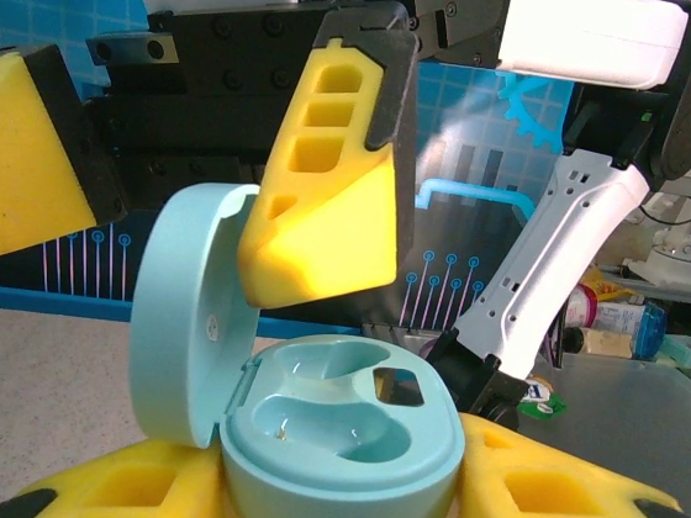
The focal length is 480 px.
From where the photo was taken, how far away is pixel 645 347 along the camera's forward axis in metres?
0.81

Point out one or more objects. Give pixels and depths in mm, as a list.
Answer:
- case (348, 443): 79 mm

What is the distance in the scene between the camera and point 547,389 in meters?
0.62

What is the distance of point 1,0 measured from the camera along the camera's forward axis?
562mm

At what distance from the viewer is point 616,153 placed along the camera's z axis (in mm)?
383

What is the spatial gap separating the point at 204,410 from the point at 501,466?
4.6 centimetres

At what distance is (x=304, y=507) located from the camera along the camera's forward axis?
0.07m

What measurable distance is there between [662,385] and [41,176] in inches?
34.14

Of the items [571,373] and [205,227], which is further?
[571,373]

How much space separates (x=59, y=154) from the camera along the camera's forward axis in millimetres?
151

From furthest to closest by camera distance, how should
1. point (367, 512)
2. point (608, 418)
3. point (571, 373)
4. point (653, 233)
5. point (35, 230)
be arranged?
point (653, 233), point (571, 373), point (608, 418), point (35, 230), point (367, 512)

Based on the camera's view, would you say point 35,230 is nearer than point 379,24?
No

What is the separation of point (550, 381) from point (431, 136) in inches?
15.43

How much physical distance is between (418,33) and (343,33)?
0.11 m

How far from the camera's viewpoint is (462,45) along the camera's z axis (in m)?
0.24

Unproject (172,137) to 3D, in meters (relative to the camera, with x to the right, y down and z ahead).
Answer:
(-0.061, -0.042, 0.167)

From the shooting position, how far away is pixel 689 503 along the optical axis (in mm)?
509

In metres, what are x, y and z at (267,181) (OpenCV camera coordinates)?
(-0.015, -0.015, 0.093)
